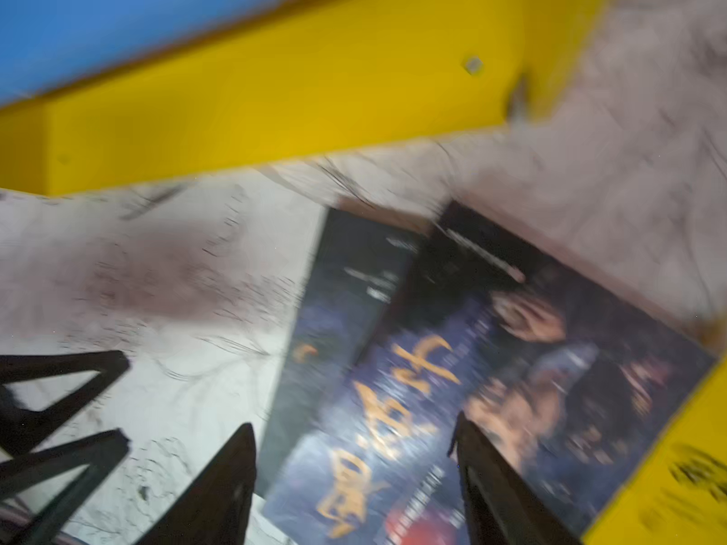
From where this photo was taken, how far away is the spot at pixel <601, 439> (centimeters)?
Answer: 16.5 centimeters
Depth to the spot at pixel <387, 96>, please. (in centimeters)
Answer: 21.2 centimeters
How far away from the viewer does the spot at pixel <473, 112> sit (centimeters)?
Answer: 19.3 centimeters
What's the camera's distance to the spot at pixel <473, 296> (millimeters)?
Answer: 174 millimeters
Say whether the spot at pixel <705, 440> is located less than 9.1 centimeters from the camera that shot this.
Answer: no
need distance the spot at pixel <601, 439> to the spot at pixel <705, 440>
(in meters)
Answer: 0.044 meters
